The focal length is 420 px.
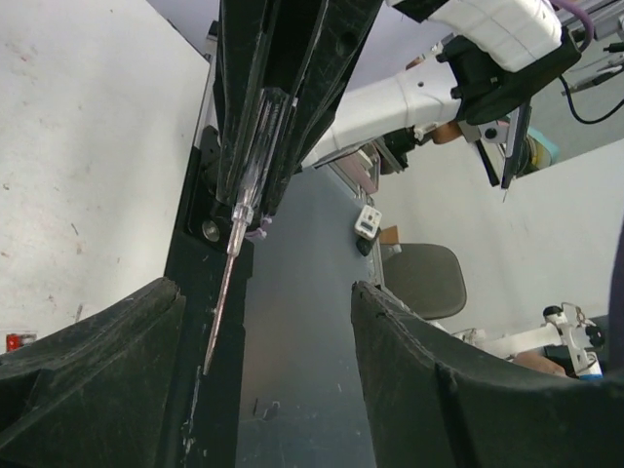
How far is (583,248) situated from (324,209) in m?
2.10

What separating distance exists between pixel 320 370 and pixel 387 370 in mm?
594

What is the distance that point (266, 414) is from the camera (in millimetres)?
523

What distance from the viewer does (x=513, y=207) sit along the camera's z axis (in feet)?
8.72

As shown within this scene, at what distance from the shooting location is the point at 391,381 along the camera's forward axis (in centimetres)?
9.3

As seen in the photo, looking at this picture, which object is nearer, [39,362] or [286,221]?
[39,362]

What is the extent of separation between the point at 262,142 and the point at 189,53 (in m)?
0.56

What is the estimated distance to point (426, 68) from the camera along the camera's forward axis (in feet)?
1.59

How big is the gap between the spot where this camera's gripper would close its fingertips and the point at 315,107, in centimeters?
8.3

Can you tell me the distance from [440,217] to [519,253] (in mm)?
522

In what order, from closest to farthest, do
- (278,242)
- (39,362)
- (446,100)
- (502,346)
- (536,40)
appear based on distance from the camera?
(39,362) → (536,40) → (446,100) → (278,242) → (502,346)

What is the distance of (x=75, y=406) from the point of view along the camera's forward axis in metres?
0.07

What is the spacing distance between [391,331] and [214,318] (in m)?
0.43

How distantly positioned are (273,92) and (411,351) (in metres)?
0.13

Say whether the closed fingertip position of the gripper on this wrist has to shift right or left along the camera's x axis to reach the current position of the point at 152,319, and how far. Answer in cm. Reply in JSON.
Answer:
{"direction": "left", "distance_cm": 2.6}

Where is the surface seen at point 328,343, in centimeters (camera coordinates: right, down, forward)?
(2.6, 18.3, 70.8)

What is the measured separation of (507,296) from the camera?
2.46 meters

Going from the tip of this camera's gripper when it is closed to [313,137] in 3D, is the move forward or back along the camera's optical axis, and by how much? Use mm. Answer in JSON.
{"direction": "forward", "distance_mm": 50}

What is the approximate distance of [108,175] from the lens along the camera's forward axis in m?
0.44

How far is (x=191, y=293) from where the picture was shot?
1.589 ft

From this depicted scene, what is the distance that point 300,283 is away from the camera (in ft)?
2.30

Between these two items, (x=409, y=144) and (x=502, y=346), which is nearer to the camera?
(x=502, y=346)

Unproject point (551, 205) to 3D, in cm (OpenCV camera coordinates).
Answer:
(138.7, -16.7, 256.3)

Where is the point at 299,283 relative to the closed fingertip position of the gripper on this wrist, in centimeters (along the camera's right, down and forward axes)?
(-0.4, 6.2, 54.9)

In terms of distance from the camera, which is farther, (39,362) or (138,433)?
(138,433)

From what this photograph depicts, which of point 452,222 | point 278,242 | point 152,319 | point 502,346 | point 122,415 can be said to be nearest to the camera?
point 122,415

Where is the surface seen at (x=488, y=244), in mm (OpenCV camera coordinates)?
(1059, 62, 2627)
